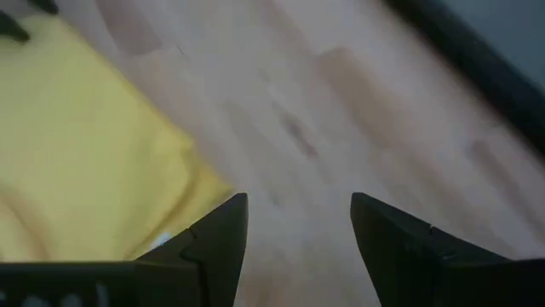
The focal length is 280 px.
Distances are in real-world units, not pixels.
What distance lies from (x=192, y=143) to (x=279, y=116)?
0.199ft

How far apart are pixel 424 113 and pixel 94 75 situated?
23.7 centimetres

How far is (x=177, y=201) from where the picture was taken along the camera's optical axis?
0.160 metres

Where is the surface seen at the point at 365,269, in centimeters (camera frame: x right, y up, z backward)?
(5.1, -6.4, -15.4)

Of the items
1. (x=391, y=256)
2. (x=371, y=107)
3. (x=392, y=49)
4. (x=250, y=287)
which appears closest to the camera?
(x=391, y=256)

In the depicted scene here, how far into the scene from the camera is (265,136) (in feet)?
0.602

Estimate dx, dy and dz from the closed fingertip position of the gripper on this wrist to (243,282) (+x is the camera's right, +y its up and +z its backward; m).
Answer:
(-0.027, -0.049, -0.037)

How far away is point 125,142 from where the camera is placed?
0.172 m

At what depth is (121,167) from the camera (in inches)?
6.53

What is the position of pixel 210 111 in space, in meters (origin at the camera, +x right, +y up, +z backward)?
(-0.043, 0.030, -0.188)

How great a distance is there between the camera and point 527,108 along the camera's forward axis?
0.191 m

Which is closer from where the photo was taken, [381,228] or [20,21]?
[381,228]

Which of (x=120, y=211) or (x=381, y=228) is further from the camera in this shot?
(x=120, y=211)

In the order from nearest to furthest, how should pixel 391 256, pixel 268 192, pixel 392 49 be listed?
pixel 391 256, pixel 268 192, pixel 392 49

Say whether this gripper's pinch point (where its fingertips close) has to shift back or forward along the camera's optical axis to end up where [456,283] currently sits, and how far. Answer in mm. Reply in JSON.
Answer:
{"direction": "back", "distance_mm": 54}

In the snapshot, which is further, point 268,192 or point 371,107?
point 371,107

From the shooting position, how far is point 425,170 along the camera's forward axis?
18.3 cm

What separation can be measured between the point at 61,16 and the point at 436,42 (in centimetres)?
29.7

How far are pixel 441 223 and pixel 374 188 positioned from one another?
0.045 m

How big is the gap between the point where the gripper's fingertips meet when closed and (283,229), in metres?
0.056

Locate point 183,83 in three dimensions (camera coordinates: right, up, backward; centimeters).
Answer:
(-6.4, 5.0, -19.5)

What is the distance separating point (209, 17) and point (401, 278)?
226mm

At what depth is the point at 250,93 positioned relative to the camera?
0.197 m

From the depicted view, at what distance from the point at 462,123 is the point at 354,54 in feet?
0.314

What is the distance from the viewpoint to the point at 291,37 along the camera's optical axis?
0.729ft

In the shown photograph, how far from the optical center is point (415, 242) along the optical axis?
0.222ft

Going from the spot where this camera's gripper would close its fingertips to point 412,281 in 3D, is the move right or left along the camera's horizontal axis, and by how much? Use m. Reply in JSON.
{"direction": "right", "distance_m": 0.024}
